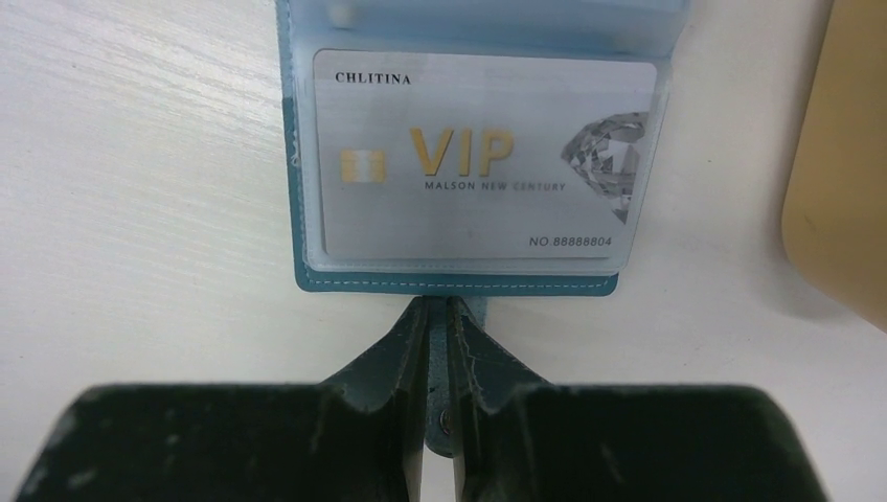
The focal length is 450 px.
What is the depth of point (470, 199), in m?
0.122
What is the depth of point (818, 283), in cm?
14.1
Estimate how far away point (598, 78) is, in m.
0.111
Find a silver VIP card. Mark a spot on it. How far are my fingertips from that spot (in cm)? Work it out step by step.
Where the fingertips would meet: at (436, 303), depth ≈ 15.0 cm
Silver VIP card: at (481, 149), depth ≈ 11.6 cm
Ahead = object depth - fingertip depth = 11.6 - 15.0 = -3.4 cm
Right of the fingertips ≈ 1.2 cm
Down from the fingertips ≈ -4.3 cm
Distance = sqrt(ahead^2 + right^2 + down^2) = sqrt((-3.4)^2 + 1.2^2 + (-4.3)^2) = 5.6 cm
